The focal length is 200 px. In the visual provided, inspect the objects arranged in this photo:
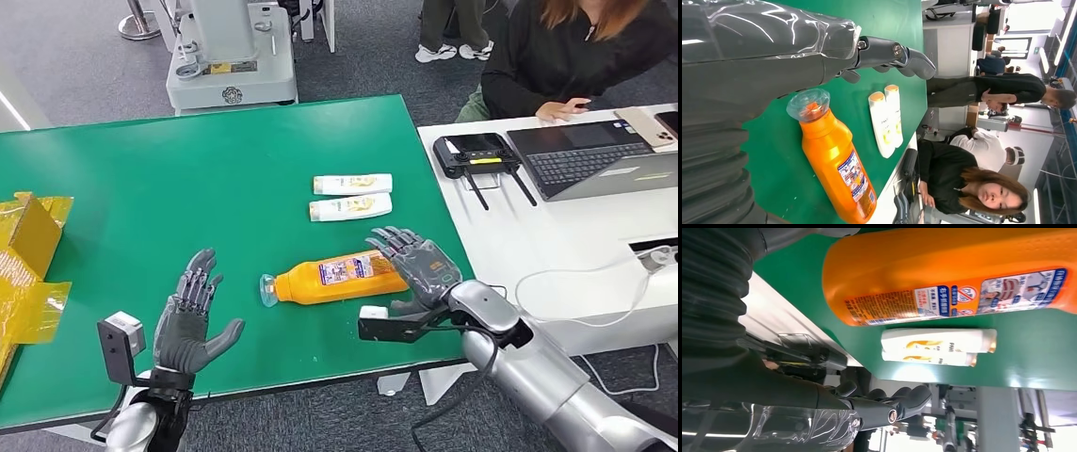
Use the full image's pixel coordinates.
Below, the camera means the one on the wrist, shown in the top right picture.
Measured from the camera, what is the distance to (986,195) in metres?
0.906

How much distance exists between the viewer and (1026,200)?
86.9 centimetres

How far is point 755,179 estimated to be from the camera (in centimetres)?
24.4

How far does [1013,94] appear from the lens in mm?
1533
